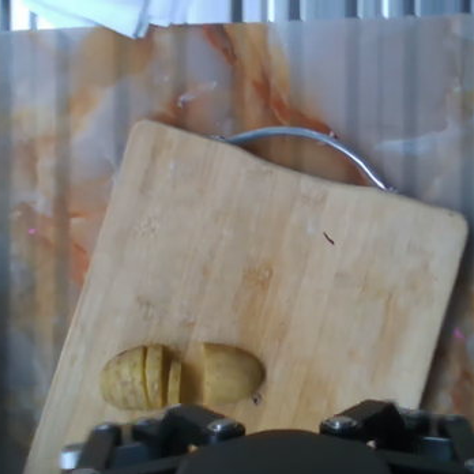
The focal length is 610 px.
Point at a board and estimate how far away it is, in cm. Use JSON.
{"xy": [279, 263], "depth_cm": 40.4}
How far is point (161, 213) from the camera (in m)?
0.405
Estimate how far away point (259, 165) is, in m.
0.406
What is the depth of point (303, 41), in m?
0.425
